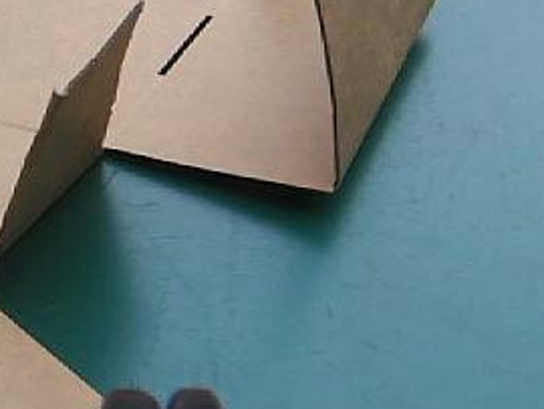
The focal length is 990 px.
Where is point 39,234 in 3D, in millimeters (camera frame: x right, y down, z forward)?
(-91, 12, 381)

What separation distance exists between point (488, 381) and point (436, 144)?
0.435 ft

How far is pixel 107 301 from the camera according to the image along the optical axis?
35.9 centimetres

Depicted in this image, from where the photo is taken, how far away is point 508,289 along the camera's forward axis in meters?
0.384

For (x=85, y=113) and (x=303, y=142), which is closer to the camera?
(x=85, y=113)

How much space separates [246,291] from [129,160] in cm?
8.9

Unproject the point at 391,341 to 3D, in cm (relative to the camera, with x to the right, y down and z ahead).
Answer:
(4.1, 4.8, 35.8)

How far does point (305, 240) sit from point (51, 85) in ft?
0.489

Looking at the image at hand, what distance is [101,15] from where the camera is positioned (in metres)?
0.508

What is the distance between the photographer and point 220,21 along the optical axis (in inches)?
20.16

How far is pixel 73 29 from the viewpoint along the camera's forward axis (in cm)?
49.6

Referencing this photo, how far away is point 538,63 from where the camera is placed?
50.7 centimetres

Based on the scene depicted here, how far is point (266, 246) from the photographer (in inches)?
15.31

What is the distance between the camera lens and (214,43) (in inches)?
19.49

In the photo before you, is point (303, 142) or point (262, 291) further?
point (303, 142)

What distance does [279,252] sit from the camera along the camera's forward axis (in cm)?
38.7

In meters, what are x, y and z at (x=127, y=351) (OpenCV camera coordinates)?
(-0.050, 0.051, 0.342)

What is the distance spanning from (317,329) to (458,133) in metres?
0.140

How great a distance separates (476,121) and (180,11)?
16.1cm

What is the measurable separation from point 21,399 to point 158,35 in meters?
0.233

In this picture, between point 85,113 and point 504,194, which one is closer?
point 85,113
